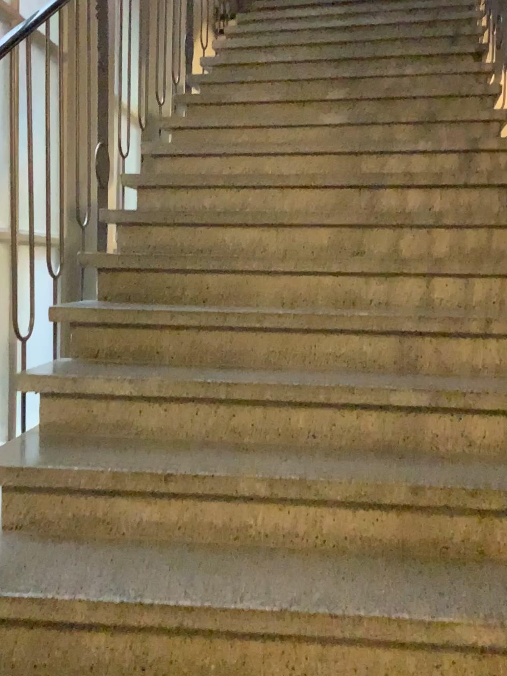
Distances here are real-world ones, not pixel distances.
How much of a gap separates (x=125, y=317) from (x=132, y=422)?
0.49 m

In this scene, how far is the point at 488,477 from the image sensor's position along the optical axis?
1935mm

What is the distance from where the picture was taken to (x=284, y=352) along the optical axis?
2319 millimetres

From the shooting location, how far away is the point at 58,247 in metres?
2.55

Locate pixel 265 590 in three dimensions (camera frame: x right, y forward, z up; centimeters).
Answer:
(2, 164, -49)

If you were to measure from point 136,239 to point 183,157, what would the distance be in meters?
0.80

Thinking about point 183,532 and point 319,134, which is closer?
point 183,532

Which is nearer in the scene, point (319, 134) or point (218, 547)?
point (218, 547)

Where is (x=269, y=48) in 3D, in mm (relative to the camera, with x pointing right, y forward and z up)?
(93, 4815, 1699)

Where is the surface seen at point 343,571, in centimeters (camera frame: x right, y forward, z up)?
(19, 176, -49)

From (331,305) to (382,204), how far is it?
2.59 ft

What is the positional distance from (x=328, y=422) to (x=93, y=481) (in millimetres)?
599

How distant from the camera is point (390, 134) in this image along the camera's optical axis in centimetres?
372

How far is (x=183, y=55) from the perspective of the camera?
172 inches

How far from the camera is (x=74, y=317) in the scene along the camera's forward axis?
2522 millimetres

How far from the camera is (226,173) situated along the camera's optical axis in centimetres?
340

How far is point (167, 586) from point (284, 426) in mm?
581

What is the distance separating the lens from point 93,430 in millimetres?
2117

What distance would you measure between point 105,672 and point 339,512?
59 centimetres

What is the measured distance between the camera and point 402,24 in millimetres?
4954
